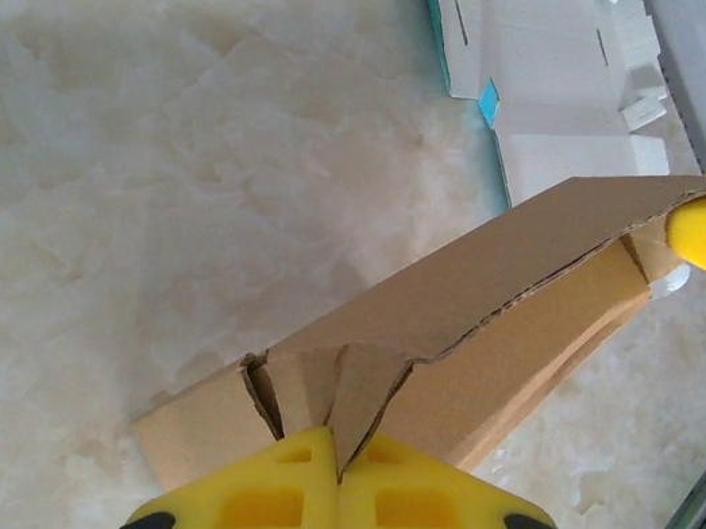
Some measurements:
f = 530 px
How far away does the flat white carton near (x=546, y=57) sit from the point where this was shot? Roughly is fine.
Close to 0.47m.
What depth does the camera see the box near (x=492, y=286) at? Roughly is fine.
Maybe 0.11m.
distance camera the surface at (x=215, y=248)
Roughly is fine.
Its depth is about 0.28m.
